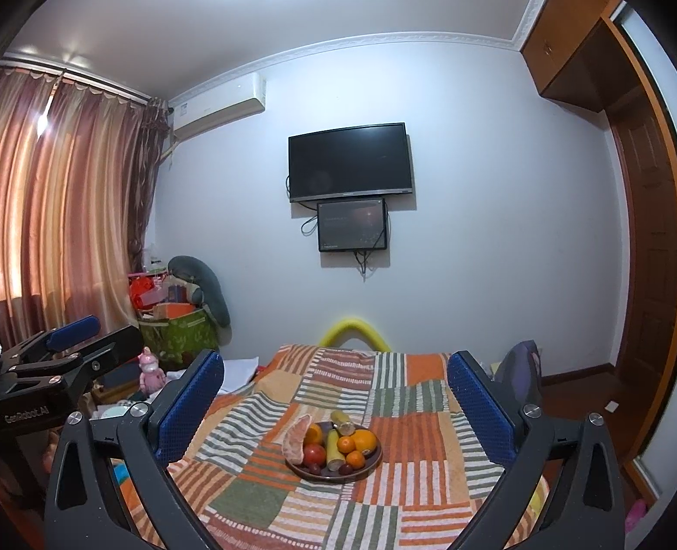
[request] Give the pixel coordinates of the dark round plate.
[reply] (375, 462)
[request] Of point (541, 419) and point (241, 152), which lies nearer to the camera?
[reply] The closer one is point (541, 419).
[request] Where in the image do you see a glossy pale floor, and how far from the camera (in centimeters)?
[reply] I can't spot any glossy pale floor.
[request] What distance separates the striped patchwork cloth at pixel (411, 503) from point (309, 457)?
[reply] ~20.0 cm
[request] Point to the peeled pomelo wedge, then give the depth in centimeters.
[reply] (296, 444), 41.3 cm
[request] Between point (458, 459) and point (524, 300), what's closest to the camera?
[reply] Point (458, 459), I think.
